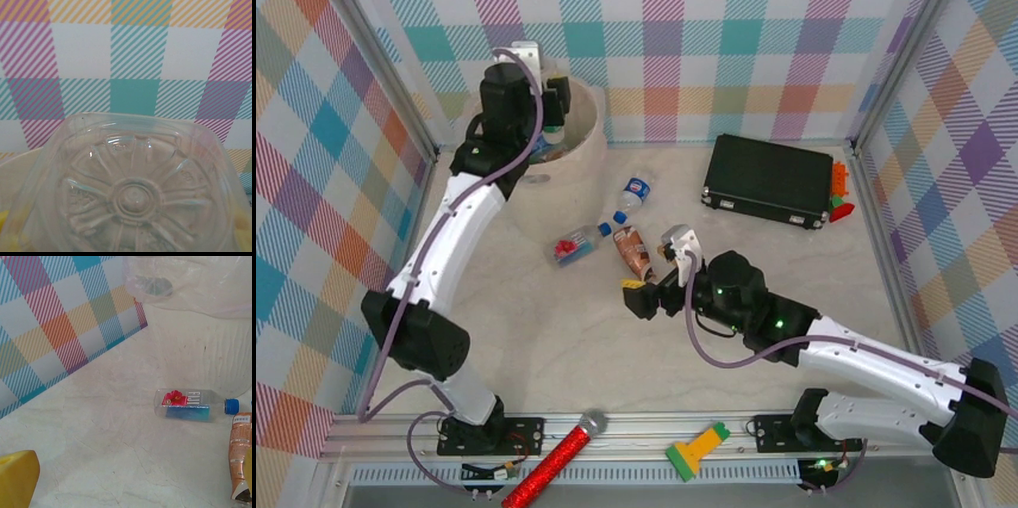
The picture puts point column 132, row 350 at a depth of 69 centimetres.
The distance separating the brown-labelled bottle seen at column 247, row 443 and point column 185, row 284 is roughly 25 centimetres.
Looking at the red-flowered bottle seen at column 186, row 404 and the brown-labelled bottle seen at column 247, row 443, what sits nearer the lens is the brown-labelled bottle.
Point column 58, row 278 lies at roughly 60 centimetres from the camera.
